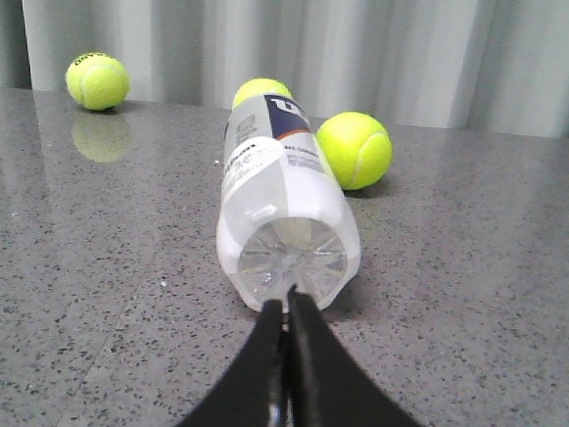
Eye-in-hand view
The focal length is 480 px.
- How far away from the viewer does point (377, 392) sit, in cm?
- I'd estimate 7.6 centimeters.
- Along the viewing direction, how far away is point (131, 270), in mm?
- Roughly 276 millimeters from the viewpoint.
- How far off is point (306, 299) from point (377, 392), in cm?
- Just about 4.0 centimeters.
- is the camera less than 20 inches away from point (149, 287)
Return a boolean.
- true
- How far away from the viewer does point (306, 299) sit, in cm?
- It's about 11.5 centimeters away.
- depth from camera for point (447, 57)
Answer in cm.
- It's about 60.6 centimeters away.
